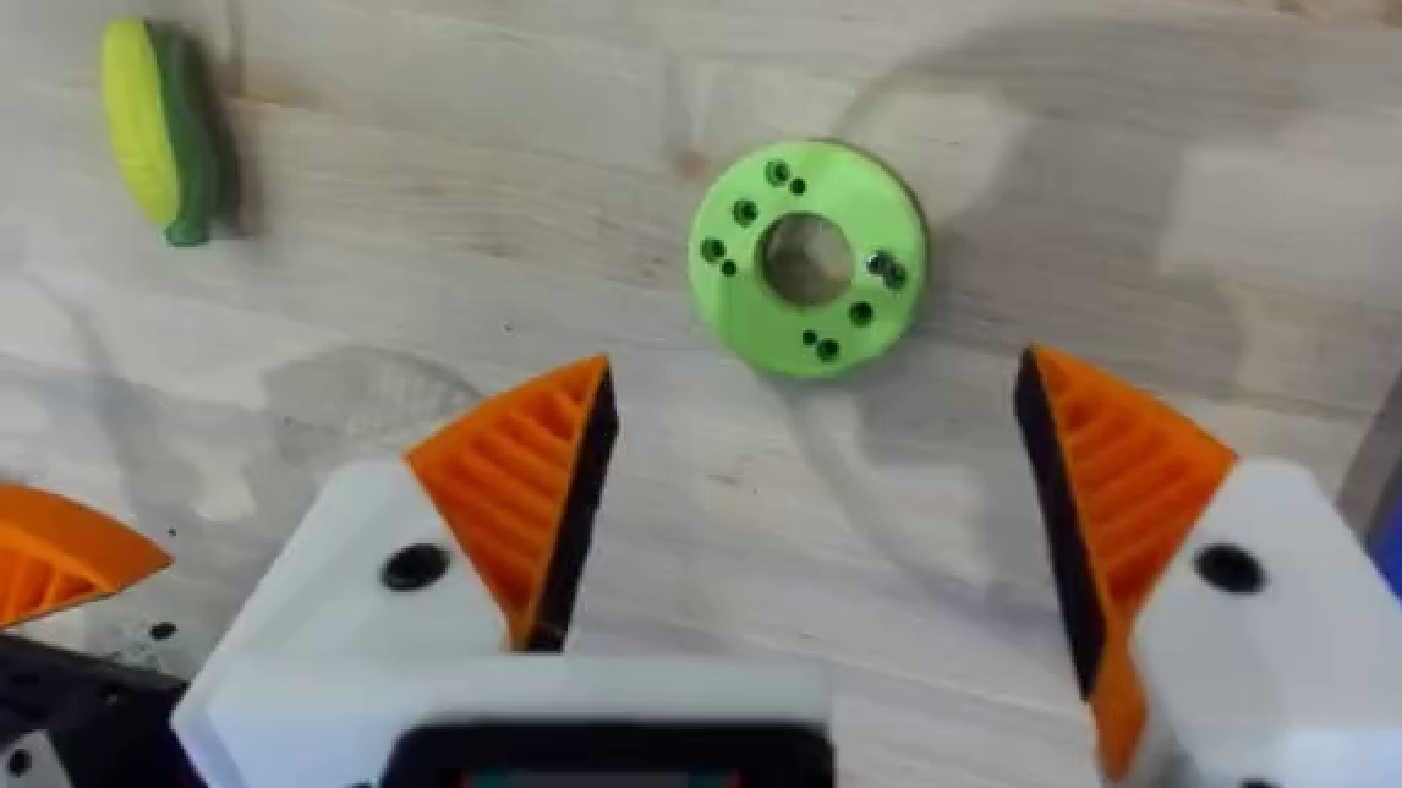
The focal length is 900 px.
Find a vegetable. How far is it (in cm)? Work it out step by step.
Position in the image: (160, 128)
Edges: (134, 17), (201, 242)
Size in pixels = √((201 - 134)² + (242 - 17)²) = 235 px
Real size ≈ 9.1 cm
Distance = focal length × real size / size in pixels = 900 × 9.1 / 235 = 34.9 cm
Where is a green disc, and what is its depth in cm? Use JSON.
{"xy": [803, 258], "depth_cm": 35.0}
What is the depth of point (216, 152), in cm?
38.1
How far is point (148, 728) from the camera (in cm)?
42.4
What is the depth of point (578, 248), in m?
0.365
